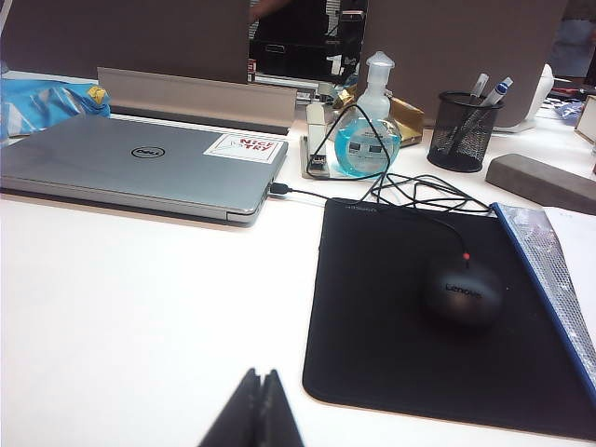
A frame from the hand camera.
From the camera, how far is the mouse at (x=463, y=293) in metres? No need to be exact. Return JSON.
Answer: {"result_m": 0.33}
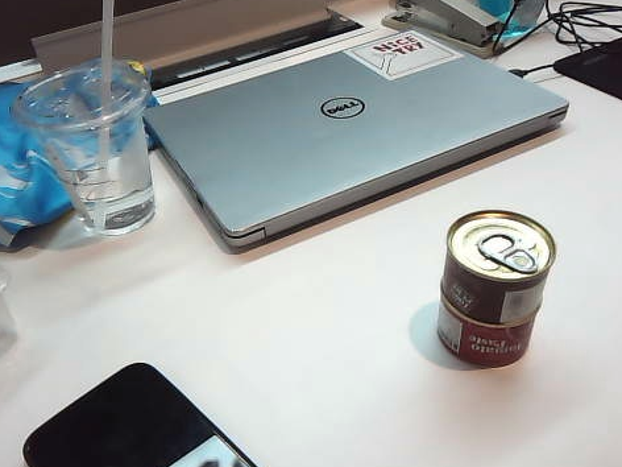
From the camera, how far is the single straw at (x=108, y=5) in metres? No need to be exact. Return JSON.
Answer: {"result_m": 0.42}
